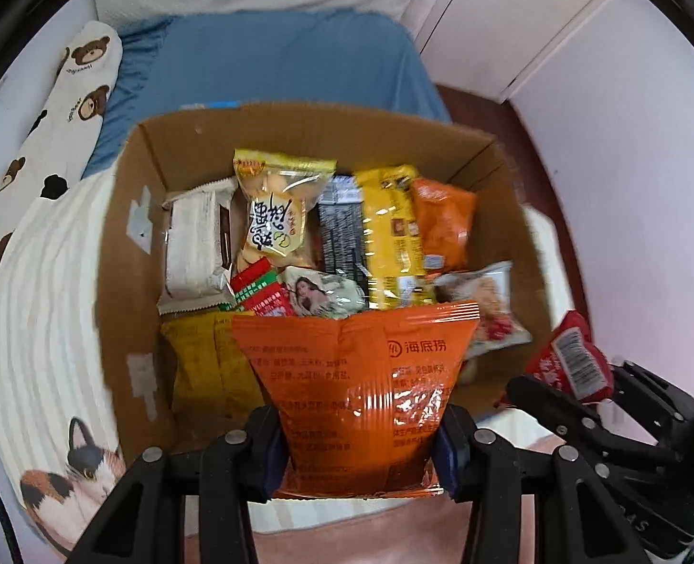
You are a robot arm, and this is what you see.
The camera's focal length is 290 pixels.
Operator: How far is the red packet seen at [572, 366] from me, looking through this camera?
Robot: 4.4 inches
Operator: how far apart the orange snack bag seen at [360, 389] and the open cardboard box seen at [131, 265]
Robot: 7.3 inches
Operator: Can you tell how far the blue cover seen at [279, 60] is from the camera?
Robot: 29.4 inches
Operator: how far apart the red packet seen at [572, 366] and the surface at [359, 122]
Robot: 9.0 inches
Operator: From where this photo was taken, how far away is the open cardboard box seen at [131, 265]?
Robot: 6.6 inches
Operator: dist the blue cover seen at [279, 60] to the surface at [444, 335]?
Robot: 40.6 inches
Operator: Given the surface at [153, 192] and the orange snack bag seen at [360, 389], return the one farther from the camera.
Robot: the surface at [153, 192]
